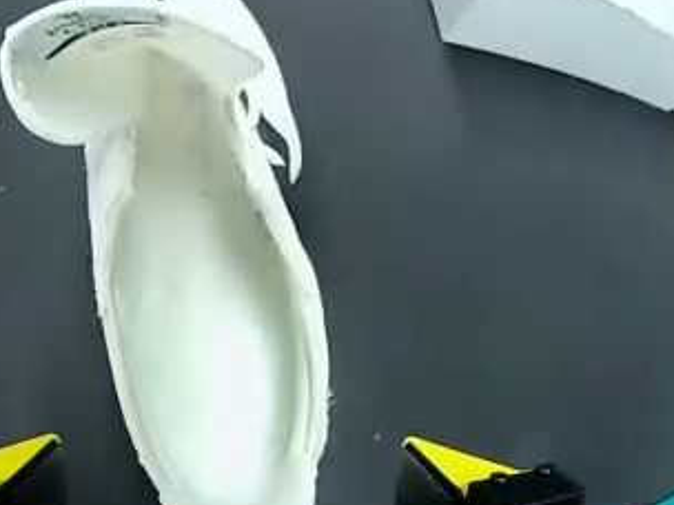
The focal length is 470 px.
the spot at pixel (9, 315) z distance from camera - 8.1 inches.
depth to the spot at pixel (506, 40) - 12.0 inches.
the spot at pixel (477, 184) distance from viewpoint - 11.6 inches.
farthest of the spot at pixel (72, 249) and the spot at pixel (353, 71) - The spot at pixel (353, 71).
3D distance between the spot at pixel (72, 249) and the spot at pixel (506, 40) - 12.6 inches.
